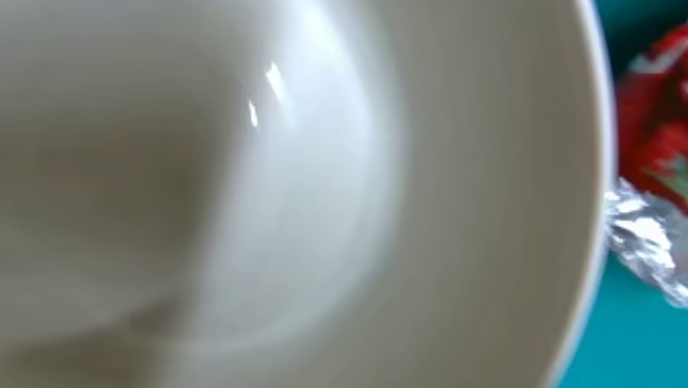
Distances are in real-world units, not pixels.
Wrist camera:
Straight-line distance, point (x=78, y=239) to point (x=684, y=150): 9.5 cm.
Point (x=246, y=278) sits 11.8 cm from the camera.
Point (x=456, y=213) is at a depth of 10.2 cm.
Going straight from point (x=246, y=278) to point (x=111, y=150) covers 3.3 cm.
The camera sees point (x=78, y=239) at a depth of 11.5 cm.
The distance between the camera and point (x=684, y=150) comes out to 9.1 cm.
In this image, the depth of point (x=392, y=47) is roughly 10.7 cm.
